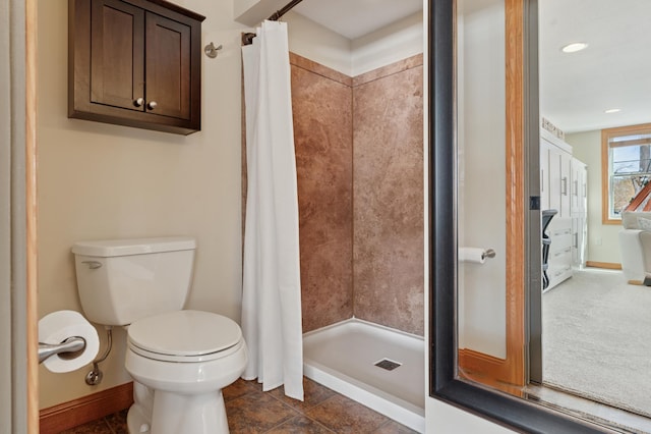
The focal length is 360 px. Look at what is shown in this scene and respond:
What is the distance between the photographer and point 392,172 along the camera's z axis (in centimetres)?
266

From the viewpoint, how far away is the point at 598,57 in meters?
1.23

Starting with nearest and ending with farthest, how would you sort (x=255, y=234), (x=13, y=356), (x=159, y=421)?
(x=13, y=356), (x=159, y=421), (x=255, y=234)

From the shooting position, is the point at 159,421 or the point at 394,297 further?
the point at 394,297

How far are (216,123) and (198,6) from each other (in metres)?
0.64

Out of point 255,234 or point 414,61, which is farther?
point 414,61

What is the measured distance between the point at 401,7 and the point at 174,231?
6.82ft

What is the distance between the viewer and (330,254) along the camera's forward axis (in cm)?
276

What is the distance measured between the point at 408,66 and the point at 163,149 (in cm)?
171

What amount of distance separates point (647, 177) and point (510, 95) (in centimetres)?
56

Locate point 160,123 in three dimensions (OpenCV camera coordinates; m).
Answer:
(-0.80, -0.45, 1.75)

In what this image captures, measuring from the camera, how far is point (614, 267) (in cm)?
121

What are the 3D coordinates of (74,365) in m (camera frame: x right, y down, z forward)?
(-0.31, 0.18, 0.45)

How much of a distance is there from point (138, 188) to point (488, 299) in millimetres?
1714

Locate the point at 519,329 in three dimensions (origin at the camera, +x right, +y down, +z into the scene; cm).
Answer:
(77, 45, 144)

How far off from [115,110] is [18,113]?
5.01 feet

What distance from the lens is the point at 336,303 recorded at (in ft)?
9.19

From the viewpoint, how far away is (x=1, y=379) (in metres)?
0.27

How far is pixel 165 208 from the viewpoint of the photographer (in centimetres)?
192

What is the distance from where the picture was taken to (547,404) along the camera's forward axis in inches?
46.5

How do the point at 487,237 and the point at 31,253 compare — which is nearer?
the point at 31,253

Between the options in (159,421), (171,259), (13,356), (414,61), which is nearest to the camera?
(13,356)

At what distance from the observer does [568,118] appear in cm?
129
